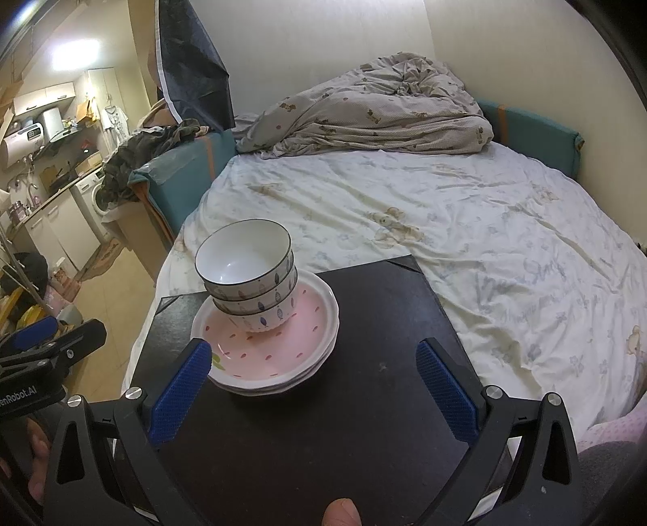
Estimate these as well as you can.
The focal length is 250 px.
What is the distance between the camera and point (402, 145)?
85.1 cm.
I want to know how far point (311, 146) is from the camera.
101.9 cm.
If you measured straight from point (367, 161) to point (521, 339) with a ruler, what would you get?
72.8 cm.
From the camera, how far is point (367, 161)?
78.3 cm.
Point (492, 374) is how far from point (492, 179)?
62.7 cm.
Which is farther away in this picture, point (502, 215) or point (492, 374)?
Point (502, 215).
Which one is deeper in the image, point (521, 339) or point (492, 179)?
Point (492, 179).
